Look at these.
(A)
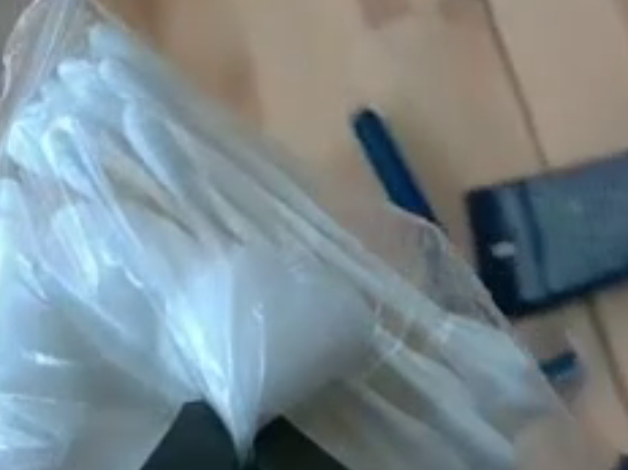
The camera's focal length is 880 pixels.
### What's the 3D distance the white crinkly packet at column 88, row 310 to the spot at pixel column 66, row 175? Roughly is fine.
Just about 2 centimeters.

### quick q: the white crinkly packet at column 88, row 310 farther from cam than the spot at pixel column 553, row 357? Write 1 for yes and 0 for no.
0

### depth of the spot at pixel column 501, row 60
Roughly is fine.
31 centimeters.

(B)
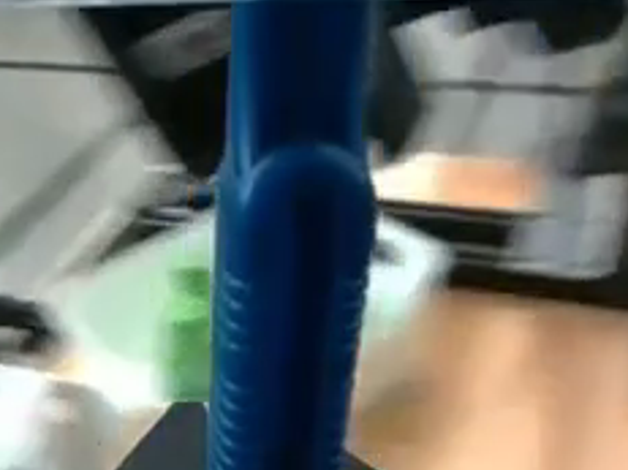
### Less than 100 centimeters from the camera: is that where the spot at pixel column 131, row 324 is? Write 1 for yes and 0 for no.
1

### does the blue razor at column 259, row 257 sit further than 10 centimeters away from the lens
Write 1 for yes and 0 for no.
0

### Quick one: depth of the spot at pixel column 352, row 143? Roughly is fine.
Depth: 6 centimeters.

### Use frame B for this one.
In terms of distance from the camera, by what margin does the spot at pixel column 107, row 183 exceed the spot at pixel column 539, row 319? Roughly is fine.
Around 191 centimeters, I think.

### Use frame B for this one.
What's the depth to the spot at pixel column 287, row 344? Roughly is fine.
Around 6 centimeters.

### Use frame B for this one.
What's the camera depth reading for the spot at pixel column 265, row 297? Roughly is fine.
Close to 6 centimeters.

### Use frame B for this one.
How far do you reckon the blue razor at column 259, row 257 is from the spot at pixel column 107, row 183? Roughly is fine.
Straight line: 252 centimeters.

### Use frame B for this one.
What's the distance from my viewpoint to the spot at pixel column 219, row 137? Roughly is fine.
That's 21 centimeters.

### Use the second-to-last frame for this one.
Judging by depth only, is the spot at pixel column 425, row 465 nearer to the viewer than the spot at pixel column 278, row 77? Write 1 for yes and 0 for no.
1

